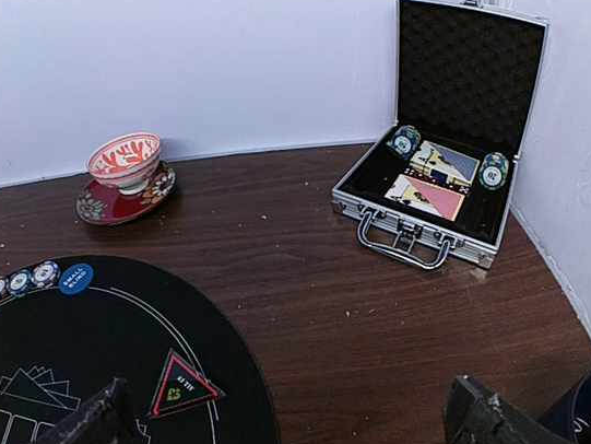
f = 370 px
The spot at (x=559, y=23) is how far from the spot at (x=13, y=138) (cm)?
89.3cm.
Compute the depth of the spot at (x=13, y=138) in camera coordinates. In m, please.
0.545m.
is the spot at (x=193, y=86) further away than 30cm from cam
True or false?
True.
